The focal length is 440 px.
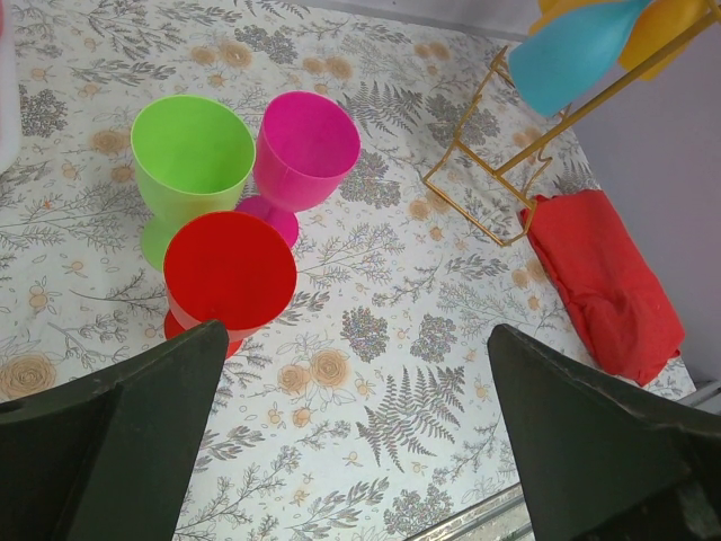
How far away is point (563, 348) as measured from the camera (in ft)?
2.00

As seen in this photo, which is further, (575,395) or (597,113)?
(597,113)

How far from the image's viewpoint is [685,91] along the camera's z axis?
0.70 meters

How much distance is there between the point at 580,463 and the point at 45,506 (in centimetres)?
9.6

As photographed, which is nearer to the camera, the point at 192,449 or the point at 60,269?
the point at 192,449

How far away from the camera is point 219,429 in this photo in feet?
1.30

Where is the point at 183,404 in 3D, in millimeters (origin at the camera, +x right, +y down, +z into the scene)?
(-48, 34, 115)

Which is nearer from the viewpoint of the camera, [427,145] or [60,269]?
[60,269]

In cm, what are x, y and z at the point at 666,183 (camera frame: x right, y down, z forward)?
(52.0, -16.0, 74.1)

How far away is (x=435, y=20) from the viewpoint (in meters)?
0.79

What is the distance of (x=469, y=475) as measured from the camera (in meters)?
0.48

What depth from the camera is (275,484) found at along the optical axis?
1.307 feet

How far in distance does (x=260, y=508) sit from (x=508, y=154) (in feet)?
2.02

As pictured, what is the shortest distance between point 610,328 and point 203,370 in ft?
2.07

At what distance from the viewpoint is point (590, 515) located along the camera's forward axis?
84 mm

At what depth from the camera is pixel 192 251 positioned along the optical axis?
28.8 cm

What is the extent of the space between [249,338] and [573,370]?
375 millimetres
